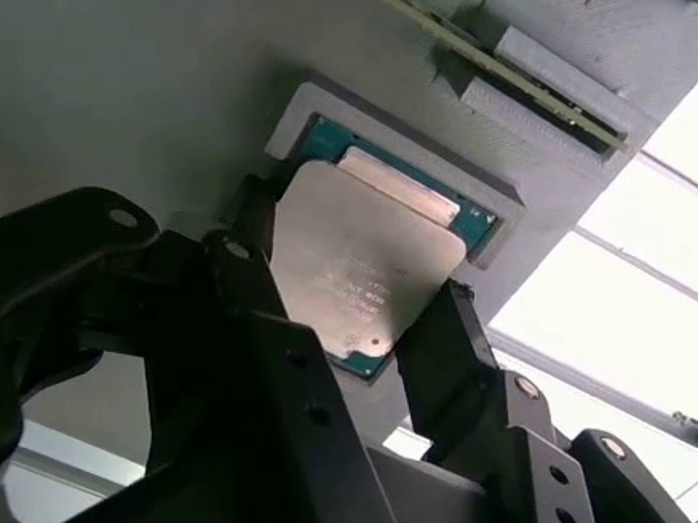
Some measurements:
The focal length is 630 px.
Is the surface at (x=19, y=239) farther from the camera than the surface at (x=491, y=37), or is it the other way around?
the surface at (x=491, y=37)
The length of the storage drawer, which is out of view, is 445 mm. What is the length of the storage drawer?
The length of the storage drawer is 445 mm.
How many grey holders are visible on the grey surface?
There are two grey holders visible.
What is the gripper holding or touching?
A computer processor
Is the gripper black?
Yes, the gripper is black.
